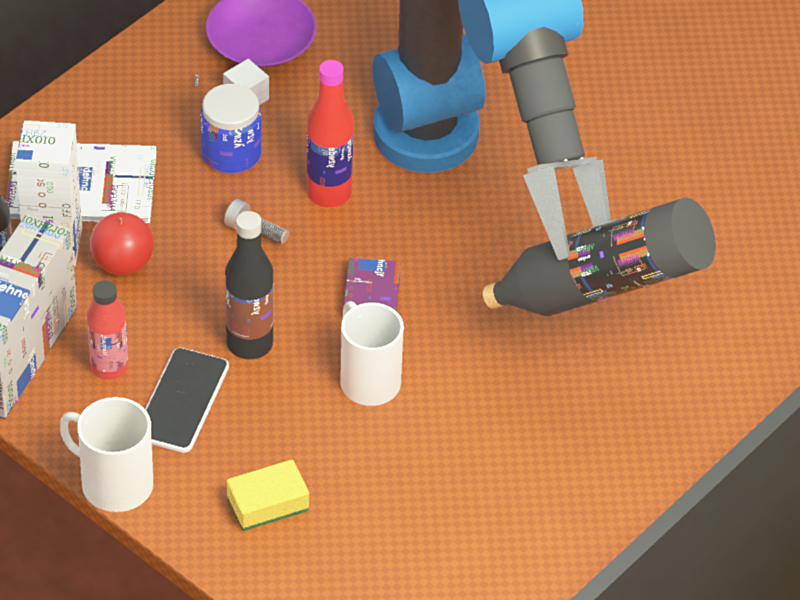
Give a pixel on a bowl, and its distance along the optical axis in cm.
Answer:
[261, 30], 456.4 cm

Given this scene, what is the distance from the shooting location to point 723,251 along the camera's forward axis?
4325mm

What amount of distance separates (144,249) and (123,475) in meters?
0.382

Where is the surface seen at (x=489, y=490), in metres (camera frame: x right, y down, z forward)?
(0.111, 0.235, 4.054)

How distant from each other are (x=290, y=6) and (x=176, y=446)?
0.785 meters

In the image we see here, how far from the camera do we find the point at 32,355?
4.124 m

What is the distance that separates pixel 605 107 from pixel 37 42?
0.975 m

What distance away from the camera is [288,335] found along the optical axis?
13.808 ft

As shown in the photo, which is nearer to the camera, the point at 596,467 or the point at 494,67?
the point at 596,467

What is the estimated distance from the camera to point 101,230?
422.4cm

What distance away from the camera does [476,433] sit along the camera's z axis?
13.492 ft

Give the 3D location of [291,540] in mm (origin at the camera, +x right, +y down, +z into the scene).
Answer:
(-132, 293, 3996)

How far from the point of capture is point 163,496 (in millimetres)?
4034

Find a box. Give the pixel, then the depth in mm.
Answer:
(50, 175), 4145 mm

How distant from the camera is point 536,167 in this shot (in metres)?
3.923

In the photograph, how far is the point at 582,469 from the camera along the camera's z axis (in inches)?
160.63

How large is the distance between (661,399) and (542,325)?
0.190m

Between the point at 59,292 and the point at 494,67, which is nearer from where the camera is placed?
the point at 59,292

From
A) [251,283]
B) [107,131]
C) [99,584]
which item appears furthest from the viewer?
[99,584]
